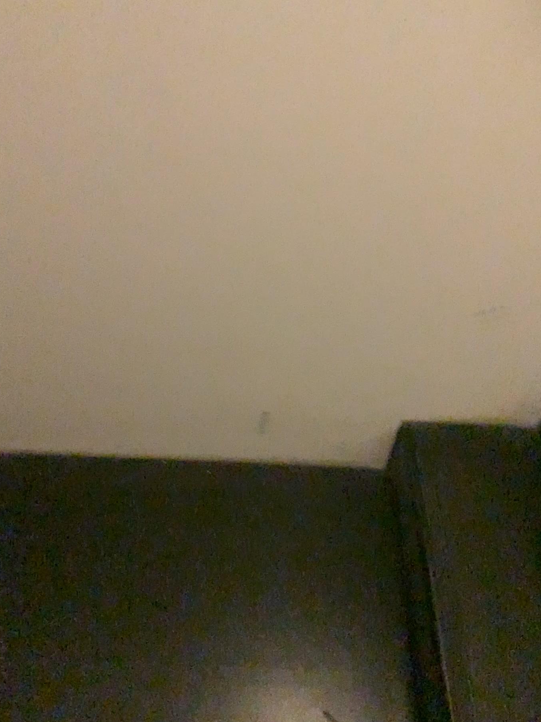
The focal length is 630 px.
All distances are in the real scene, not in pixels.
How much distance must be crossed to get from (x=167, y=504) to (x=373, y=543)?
43 centimetres

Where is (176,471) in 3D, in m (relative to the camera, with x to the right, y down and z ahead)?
(-0.20, 0.23, 1.35)

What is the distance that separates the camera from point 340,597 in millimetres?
1195

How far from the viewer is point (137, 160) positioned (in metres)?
0.83

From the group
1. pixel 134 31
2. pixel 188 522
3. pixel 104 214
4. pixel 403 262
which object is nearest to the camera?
pixel 134 31

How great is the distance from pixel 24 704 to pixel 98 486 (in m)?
0.41

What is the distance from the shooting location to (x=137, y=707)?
1055 millimetres

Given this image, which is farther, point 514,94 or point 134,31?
point 514,94

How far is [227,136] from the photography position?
0.80 m

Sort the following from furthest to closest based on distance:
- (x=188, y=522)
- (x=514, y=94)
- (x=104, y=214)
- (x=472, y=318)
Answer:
(x=188, y=522) > (x=472, y=318) > (x=104, y=214) > (x=514, y=94)

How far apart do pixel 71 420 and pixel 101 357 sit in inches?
8.5

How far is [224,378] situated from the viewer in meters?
1.17

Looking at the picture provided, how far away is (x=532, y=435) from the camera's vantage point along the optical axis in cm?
123

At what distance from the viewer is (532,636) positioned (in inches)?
39.3

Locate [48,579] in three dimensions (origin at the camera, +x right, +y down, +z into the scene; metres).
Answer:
(-0.41, 0.41, 1.18)

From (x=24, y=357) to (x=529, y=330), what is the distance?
875 millimetres

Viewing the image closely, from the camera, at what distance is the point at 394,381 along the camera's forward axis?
1.17m

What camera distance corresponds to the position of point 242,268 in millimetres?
970

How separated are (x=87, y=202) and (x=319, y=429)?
0.65 meters

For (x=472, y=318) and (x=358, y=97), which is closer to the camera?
(x=358, y=97)

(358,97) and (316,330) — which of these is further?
(316,330)

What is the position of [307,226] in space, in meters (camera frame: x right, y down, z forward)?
(0.05, -0.19, 0.91)

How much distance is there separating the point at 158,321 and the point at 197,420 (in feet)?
0.93
